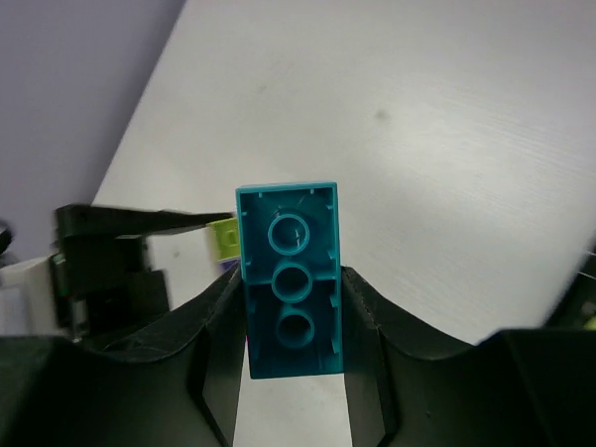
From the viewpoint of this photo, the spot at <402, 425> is 6 centimetres away.
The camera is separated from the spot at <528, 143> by 34 centimetres.
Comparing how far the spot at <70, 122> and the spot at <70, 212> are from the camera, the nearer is the spot at <70, 212>.
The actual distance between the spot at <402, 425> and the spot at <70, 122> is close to 80 centimetres.
